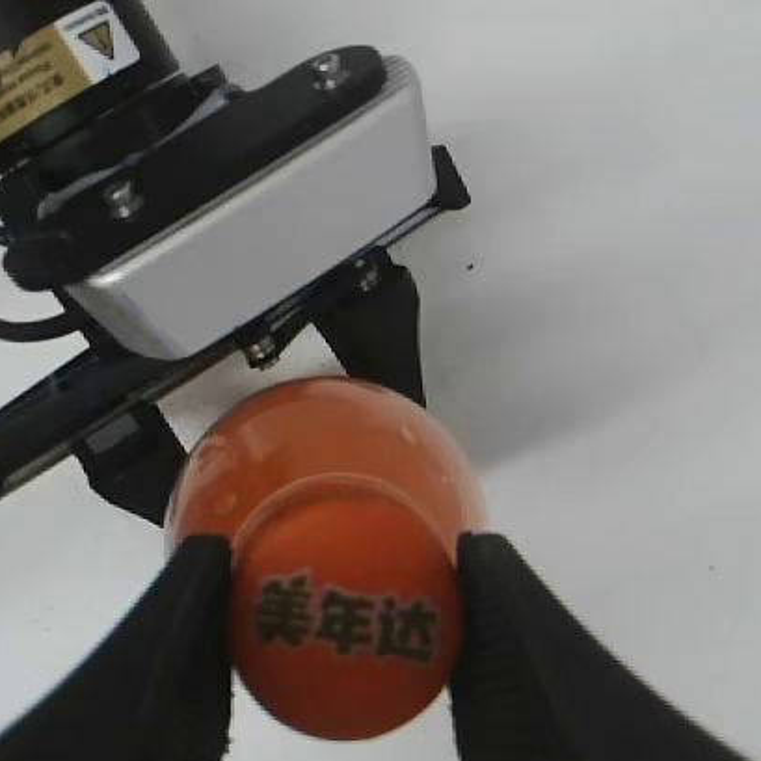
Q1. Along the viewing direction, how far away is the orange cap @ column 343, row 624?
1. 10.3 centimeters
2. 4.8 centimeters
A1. 1.

